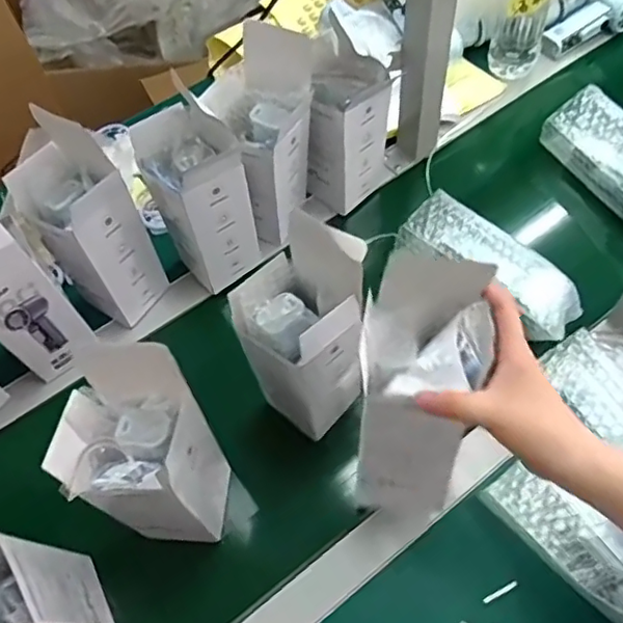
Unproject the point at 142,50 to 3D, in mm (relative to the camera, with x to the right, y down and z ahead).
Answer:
(-505, -782, 1793)

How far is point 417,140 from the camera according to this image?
0.764 meters

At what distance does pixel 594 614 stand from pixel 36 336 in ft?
1.847

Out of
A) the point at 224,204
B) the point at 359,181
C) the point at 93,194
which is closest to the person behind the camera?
the point at 93,194

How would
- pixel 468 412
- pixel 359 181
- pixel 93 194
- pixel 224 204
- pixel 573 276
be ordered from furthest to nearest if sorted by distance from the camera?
1. pixel 573 276
2. pixel 359 181
3. pixel 224 204
4. pixel 93 194
5. pixel 468 412

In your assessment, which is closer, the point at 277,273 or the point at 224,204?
the point at 277,273

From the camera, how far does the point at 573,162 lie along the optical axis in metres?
0.741

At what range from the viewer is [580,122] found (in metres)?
0.718

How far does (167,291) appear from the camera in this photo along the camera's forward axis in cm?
70.3

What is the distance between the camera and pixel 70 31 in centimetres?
147.0

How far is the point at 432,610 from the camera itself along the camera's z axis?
53.5cm

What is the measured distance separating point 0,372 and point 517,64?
0.770 meters

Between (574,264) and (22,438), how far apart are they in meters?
0.714

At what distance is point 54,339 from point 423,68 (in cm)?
49.4

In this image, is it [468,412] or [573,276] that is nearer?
[468,412]

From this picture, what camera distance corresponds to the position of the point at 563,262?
806 mm

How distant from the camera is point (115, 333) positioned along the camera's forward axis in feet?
2.225

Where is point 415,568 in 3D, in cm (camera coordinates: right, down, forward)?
(9.6, 23.6, 54.9)

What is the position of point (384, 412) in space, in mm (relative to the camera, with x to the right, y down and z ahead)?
(49, 68, 402)

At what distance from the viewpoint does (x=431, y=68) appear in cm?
67.3

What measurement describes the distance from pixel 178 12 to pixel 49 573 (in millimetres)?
1500

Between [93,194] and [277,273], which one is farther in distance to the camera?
[93,194]

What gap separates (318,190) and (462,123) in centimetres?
22.6
